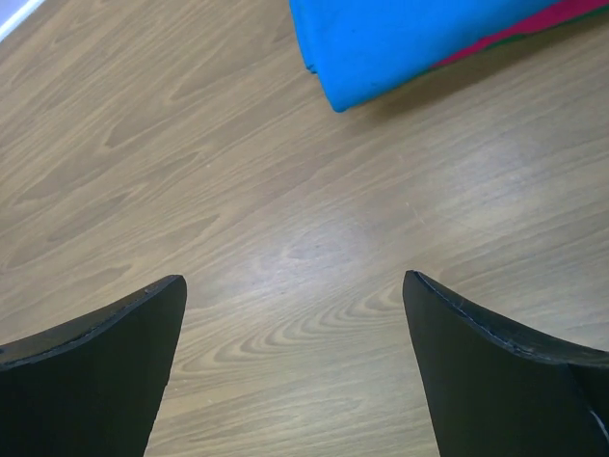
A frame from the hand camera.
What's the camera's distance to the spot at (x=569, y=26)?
Maybe 28.5 centimeters.
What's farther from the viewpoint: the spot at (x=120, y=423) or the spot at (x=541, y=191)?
The spot at (x=541, y=191) is farther.
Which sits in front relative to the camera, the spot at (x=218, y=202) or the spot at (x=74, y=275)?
The spot at (x=218, y=202), I think.
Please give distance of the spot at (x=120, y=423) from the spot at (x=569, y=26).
About 37.1 centimeters.
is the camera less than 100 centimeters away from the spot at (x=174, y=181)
yes
